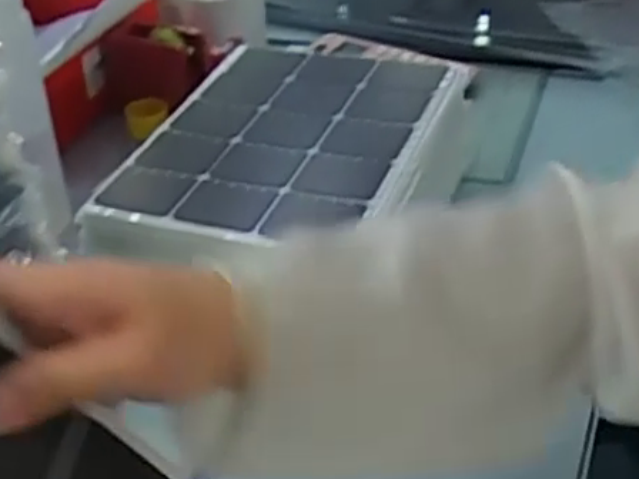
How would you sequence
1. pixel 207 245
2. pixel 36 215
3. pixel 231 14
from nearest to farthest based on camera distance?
1. pixel 207 245
2. pixel 36 215
3. pixel 231 14

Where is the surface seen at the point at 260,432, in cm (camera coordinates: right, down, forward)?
(-2.3, 7.5, 35.5)

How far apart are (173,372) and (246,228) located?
22.6cm

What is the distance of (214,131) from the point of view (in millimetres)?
669

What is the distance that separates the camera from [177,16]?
93.6cm

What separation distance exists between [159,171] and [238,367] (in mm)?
306

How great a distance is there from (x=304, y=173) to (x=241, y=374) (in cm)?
27.6

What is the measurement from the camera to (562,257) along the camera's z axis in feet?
1.29

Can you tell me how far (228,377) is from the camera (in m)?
0.34

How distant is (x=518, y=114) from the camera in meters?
0.80

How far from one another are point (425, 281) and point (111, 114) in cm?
57.7

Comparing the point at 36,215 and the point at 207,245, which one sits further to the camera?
the point at 36,215

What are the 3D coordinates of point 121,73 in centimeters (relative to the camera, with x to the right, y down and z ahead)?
(-19.0, -16.0, 86.2)

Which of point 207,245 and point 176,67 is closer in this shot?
point 207,245

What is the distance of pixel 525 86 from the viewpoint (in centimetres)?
84.1

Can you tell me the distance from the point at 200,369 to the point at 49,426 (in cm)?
5.7

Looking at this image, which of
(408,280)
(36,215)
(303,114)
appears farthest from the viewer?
(303,114)

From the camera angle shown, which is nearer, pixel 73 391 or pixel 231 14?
pixel 73 391

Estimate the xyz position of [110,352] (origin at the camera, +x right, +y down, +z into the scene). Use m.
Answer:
(-0.074, 0.040, 0.318)

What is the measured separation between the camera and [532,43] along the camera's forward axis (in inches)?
35.47

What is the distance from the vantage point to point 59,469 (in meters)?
0.32

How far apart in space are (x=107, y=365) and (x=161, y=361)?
19 mm

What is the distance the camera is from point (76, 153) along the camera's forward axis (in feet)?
2.54
